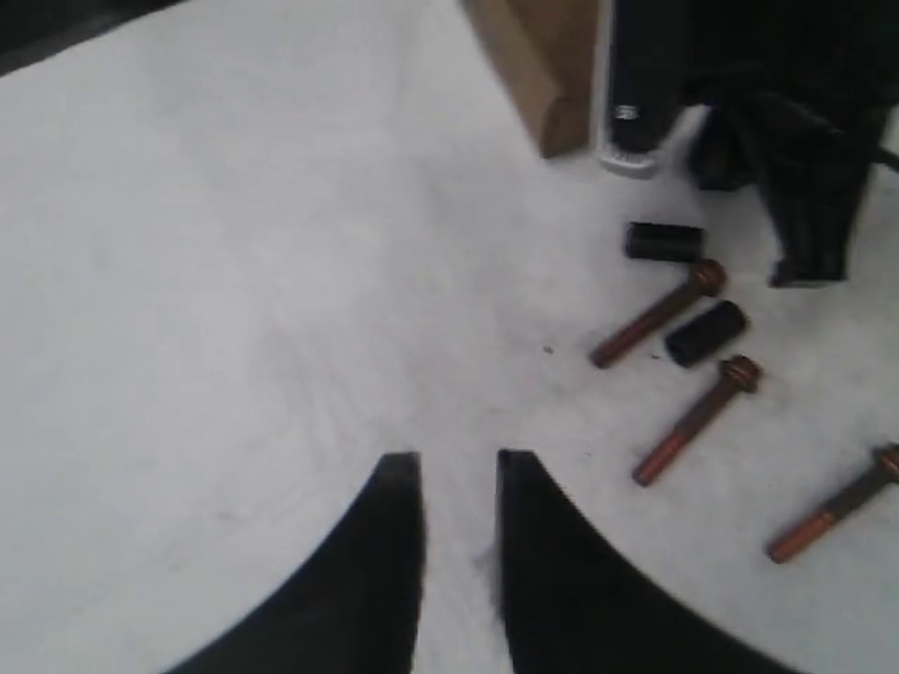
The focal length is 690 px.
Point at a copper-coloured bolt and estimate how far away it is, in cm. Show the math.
Position in the image: (707, 280)
Endpoints: (602, 367), (721, 266)
Size in pixels = sqrt((721 - 602)^2 + (367 - 266)^2) = 156 px
True size: about 7.3 cm
Distance from the camera = focal length * true size / size in pixels = 690 * 7.3 / 156 = 32.3 cm
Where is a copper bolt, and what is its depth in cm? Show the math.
Position in the image: (740, 375)
Endpoints: (635, 480), (753, 362)
Size in pixels = sqrt((753 - 635)^2 + (480 - 362)^2) = 167 px
True size: about 7.4 cm
Distance from the camera = focal length * true size / size in pixels = 690 * 7.4 / 167 = 30.6 cm
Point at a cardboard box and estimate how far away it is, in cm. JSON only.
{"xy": [516, 42], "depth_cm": 32.9}
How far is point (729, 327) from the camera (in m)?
0.315
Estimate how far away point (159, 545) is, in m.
0.308
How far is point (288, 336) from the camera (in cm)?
33.7
